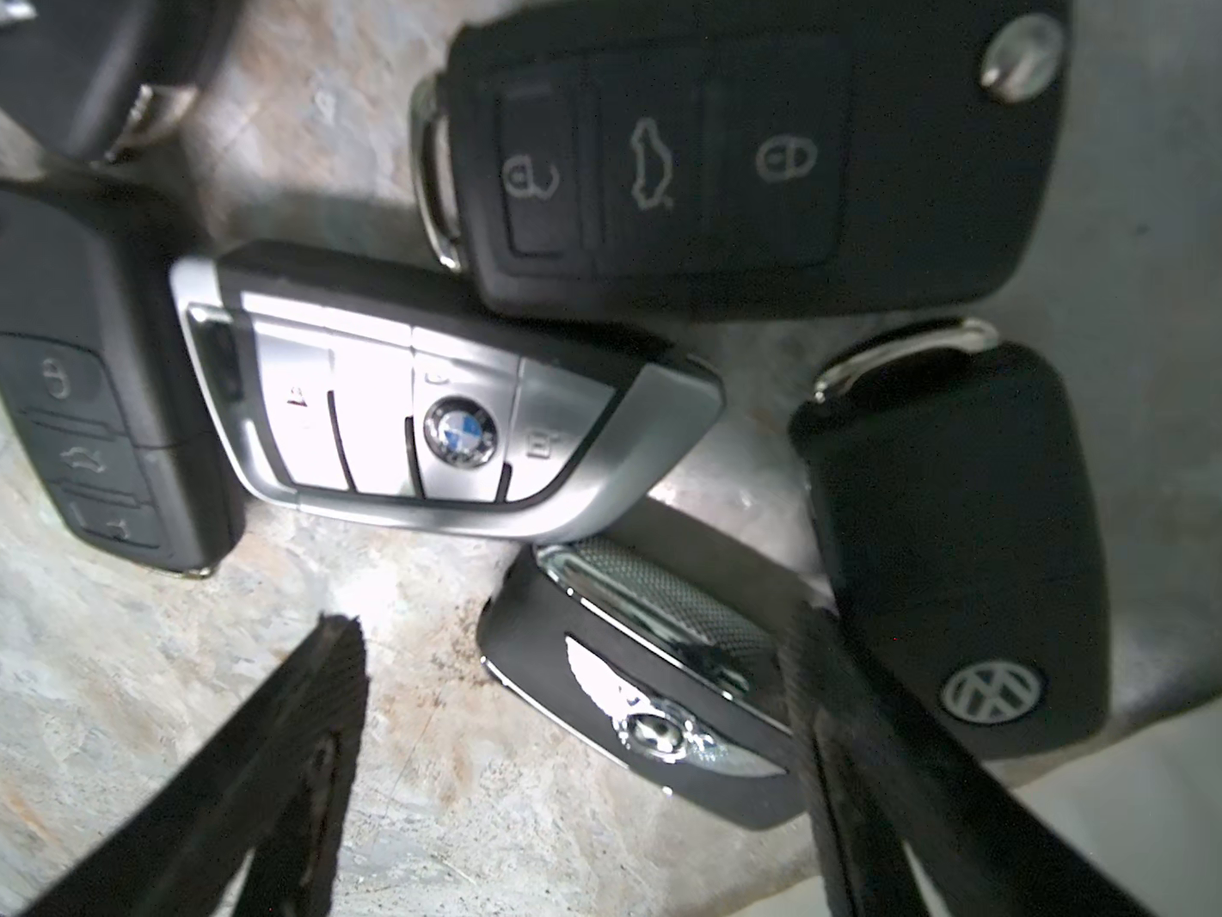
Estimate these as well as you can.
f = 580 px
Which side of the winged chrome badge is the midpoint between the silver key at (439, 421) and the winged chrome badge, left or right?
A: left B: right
A
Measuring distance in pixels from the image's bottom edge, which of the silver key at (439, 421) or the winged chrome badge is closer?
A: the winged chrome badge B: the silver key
A
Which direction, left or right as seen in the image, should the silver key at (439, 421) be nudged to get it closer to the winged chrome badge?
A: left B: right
B
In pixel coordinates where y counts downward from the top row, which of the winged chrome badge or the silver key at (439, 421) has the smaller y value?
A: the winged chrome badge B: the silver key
B
